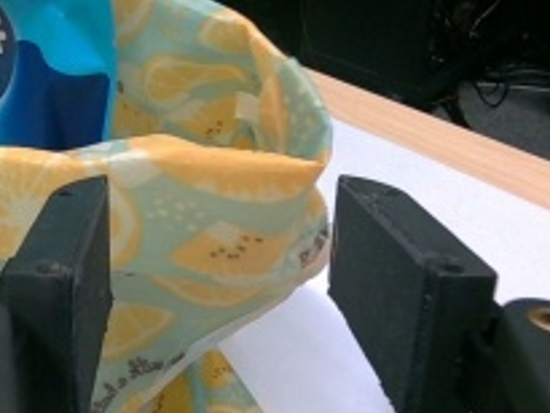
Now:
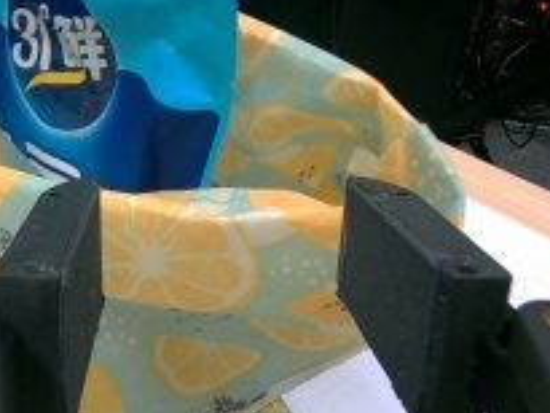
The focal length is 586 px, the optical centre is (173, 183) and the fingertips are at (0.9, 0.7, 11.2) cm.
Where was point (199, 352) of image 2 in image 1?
[113, 314]
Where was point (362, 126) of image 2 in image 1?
[247, 70]
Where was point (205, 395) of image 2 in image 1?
[118, 357]
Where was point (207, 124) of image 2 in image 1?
[101, 87]
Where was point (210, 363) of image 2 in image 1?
[120, 324]
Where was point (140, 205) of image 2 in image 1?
[8, 156]
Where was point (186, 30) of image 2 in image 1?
out of view
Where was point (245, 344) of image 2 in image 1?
[153, 303]
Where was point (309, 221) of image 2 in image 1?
[174, 160]
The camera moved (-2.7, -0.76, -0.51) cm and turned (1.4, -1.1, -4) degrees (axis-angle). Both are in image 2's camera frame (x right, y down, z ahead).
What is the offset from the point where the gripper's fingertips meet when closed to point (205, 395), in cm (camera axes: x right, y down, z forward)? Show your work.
In image 1: (118, 357)
Lens distortion: small
Without the rotation = (118, 357) rotated by (-1.4, 1.1, 4) degrees = (116, 368)
Disparity in x = 116 - 205 = -89 px
Pixels from centre = 116 - 173 = -57 px
Depth = (focal length * move right - pixels from centre * move ahead) / disparity = (586 * (-2.7) - (-57) * (-0.51)) / (-89) = (-1582.2 - 29.07) / (-89) = -1611.27 / (-89) = 18.1 cm
Right of the camera = (x - centre x) * depth / focal length = (205 - 173) * 18.1 / 586 = 1.0 cm
Down from the camera = (y - centre y) * depth / focal length = (395 - 183) * 18.1 / 586 = 6.5 cm
Offset = (right, down, depth) - fingertips = (1.0, 6.5, 18.1) - (0.9, 0.7, 11.2) = (0.1, 5.8, 6.9) cm
Between the fingers? no
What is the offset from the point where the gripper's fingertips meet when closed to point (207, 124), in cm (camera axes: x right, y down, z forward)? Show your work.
In image 1: (101, 87)
Lens distortion: small
Without the rotation = (101, 87) rotated by (-1.4, 1.1, 4) degrees = (119, 97)
Disparity in x = 119 - 207 = -88 px
Pixels from centre = 119 - 173 = -54 px
Depth = (focal length * move right - pixels from centre * move ahead) / disparity = (586 * (-2.7) - (-54) * (-0.51)) / (-88) = (-1582.2 - 27.54) / (-88) = -1609.74 / (-88) = 18.3 cm
Right of the camera = (x - centre x) * depth / focal length = (207 - 173) * 18.3 / 586 = 1.1 cm
Down from the camera = (y - centre y) * depth / focal length = (124 - 183) * 18.3 / 586 = -1.8 cm
Offset = (right, down, depth) - fingertips = (1.1, -1.8, 18.3) - (0.9, 0.7, 11.2) = (0.2, -2.5, 7.1) cm
Between the fingers? no
